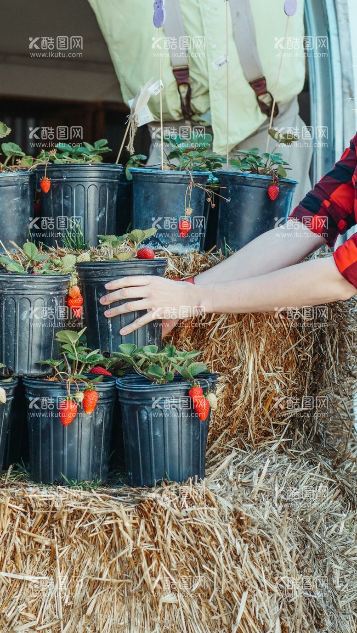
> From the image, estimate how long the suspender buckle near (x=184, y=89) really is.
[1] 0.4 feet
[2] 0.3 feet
1
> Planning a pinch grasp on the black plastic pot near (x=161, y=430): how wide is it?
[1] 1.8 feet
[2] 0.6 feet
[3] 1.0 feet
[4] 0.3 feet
2
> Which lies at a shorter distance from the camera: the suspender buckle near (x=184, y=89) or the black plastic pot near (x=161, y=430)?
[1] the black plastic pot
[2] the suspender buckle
1
